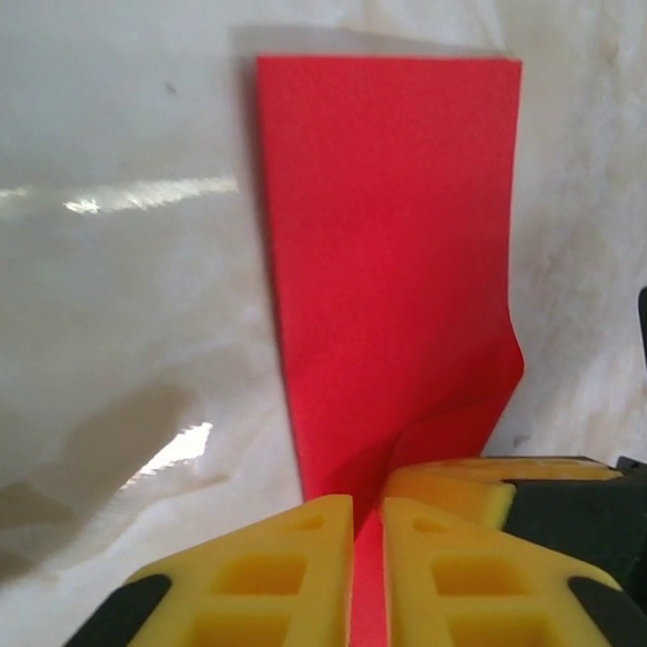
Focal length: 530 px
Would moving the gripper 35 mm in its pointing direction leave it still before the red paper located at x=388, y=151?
yes
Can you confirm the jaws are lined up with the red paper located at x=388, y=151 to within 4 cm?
no
